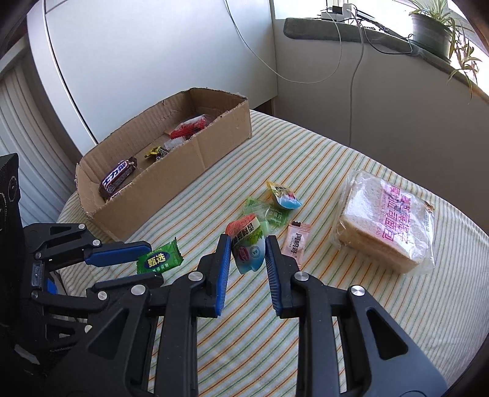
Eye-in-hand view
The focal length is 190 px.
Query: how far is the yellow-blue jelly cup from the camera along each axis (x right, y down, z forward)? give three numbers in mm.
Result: (36, 2, 180)
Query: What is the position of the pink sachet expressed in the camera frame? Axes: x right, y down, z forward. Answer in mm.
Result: (48, 45, 167)
